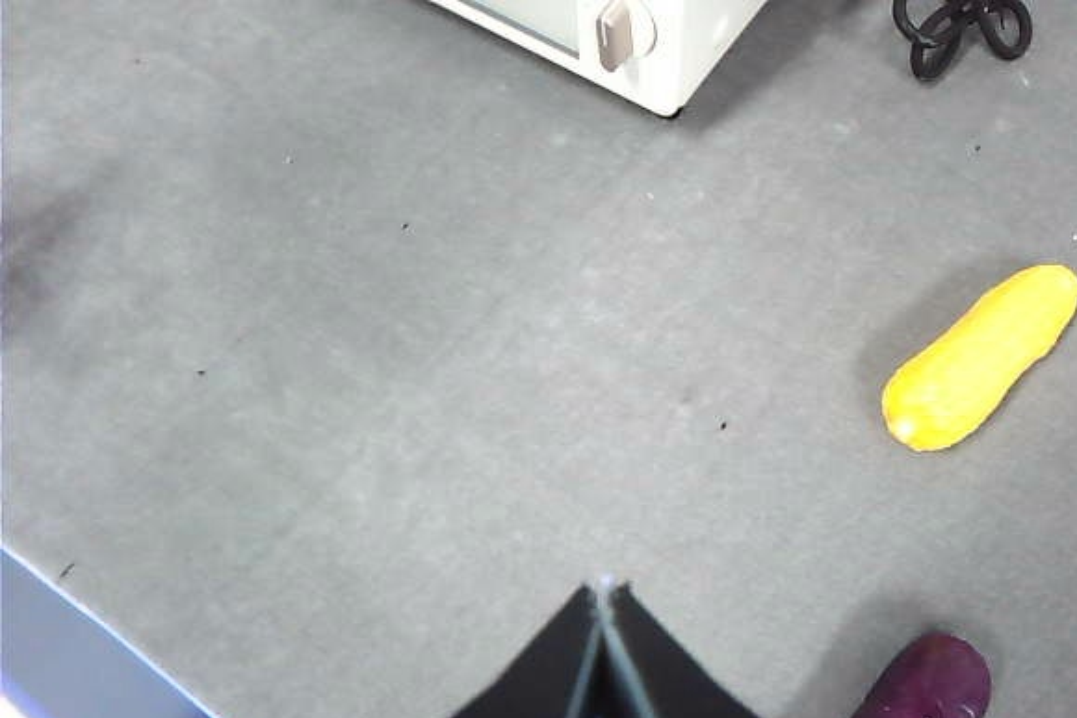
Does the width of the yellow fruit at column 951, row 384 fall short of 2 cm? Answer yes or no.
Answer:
no
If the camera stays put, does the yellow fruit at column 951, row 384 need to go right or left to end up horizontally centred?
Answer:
left
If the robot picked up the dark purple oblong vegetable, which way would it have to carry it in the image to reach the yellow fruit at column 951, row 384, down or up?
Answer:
up
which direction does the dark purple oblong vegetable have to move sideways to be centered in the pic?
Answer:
left
